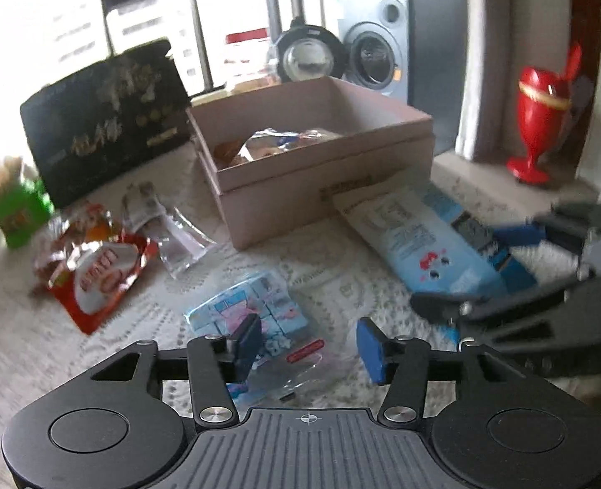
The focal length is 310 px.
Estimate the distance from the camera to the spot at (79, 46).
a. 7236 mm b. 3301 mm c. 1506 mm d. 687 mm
c.
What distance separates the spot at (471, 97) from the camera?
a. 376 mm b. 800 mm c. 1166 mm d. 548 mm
c.
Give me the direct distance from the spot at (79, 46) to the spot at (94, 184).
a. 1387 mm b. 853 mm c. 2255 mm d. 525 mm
c.
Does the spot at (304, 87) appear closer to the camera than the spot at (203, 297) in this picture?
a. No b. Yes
a.
